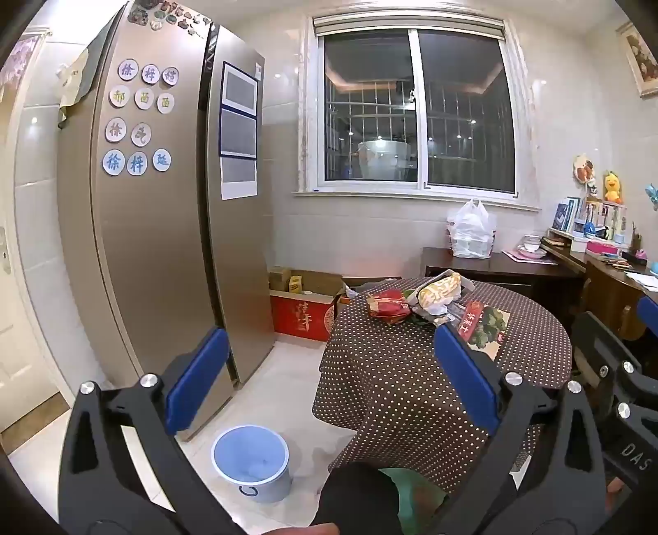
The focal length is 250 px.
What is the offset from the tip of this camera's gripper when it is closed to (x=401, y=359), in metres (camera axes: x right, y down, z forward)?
(0.123, 0.146, 0.273)

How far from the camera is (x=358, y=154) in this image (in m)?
1.626

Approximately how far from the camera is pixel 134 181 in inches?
22.15

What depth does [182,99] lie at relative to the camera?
0.666m

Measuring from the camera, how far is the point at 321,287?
175.0cm

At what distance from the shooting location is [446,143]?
139.8 centimetres

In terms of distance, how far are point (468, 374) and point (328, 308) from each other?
1.489m

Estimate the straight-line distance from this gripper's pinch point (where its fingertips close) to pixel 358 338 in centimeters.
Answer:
37.1

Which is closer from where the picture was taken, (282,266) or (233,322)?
(233,322)

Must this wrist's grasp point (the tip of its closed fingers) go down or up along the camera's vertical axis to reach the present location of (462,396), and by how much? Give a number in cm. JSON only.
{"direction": "down", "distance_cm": 2.1}

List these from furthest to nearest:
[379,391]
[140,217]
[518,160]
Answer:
[518,160]
[140,217]
[379,391]

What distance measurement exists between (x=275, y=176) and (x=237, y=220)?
0.692m

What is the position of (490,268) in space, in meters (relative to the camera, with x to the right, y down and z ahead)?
(0.780, 0.067, 1.066)

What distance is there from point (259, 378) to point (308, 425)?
0.423 m

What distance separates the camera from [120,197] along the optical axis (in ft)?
1.727

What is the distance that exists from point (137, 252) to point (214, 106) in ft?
2.092

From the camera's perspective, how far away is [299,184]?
1.635 metres

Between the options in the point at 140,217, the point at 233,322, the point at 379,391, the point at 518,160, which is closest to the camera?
the point at 379,391

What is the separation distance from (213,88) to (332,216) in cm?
105.7

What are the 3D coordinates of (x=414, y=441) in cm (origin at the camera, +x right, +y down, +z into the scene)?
(13.9, 31.1, 32.3)

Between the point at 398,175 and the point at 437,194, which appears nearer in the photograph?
the point at 437,194

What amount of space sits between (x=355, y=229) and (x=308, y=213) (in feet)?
1.087

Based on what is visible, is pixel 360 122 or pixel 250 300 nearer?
pixel 250 300

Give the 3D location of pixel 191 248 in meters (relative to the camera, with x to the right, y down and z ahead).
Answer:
(-0.514, -0.024, 0.838)

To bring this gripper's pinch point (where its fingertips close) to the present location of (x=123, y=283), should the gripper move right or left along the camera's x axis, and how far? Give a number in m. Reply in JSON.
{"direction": "left", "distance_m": 0.611}

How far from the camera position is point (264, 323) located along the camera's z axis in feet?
4.625

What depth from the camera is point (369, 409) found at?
356 mm
